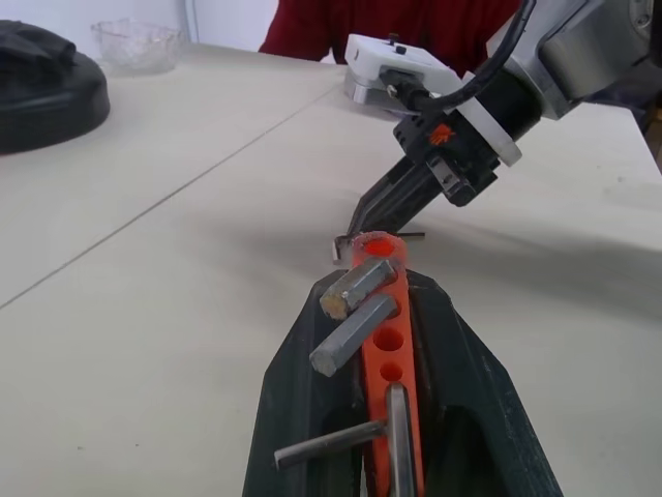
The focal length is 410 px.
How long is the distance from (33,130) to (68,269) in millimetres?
196

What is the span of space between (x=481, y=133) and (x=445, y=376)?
18.1 centimetres

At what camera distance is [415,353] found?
0.068 meters

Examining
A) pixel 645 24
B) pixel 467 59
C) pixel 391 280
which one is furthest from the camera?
pixel 467 59

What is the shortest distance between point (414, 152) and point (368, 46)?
0.239ft

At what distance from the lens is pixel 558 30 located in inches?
7.70

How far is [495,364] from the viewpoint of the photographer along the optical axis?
65 mm

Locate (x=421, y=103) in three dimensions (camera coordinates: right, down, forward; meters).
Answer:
(0.050, -0.082, 0.226)

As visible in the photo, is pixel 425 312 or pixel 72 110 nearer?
pixel 425 312

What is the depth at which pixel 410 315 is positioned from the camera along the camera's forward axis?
7.4 centimetres

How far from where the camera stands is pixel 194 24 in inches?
37.81

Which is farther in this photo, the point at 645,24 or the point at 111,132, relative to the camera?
the point at 111,132

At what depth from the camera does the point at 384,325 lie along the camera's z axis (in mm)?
67

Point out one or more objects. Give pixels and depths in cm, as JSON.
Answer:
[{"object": "hex key holder", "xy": [388, 353], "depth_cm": 6.5}]

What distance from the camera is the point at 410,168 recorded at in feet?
0.780

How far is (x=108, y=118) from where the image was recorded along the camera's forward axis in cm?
45.7

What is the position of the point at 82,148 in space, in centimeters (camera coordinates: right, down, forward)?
(-24.4, -10.1, 39.6)

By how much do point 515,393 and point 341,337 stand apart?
0.028 m
